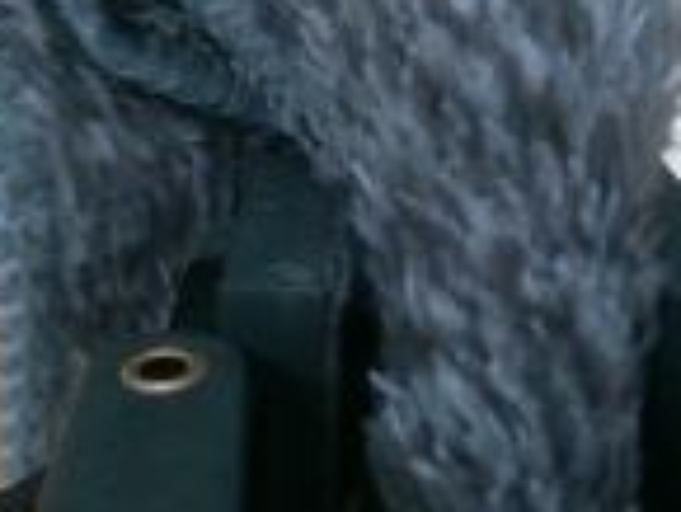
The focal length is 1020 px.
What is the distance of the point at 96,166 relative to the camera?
0.315 ft

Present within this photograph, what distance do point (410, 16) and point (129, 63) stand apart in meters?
0.033

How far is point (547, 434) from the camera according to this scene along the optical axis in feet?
0.230

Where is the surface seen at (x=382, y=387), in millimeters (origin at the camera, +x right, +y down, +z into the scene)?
(3, 9, 75)

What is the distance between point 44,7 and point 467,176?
0.150ft

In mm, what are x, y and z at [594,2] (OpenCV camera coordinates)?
(17, -17, 67)

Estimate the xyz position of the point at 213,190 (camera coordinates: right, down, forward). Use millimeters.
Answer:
(-12, -6, 98)

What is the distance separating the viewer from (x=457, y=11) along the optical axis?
0.068m

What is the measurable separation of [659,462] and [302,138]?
0.039m

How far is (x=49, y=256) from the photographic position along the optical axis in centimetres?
9.7

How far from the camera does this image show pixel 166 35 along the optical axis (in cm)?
9.3

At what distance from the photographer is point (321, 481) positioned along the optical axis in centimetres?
7.7

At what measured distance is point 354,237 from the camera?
0.079 m

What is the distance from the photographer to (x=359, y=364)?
79mm

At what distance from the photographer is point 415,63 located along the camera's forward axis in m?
0.070

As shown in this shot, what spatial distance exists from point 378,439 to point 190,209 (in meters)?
0.034
